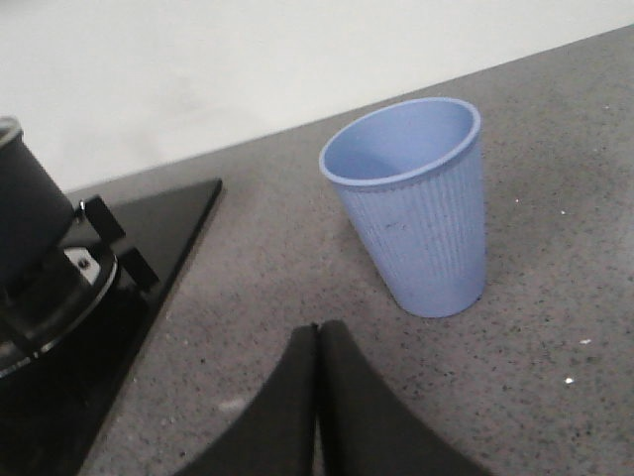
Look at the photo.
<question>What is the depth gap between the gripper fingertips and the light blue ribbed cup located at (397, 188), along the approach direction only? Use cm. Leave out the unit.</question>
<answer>10.7</answer>
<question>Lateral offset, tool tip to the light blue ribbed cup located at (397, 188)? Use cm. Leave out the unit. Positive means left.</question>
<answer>-3.5</answer>
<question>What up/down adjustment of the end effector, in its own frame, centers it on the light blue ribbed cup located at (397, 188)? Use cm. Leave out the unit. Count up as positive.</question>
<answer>1.2</answer>
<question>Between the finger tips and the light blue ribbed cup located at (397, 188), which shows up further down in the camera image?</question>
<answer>the finger tips</answer>
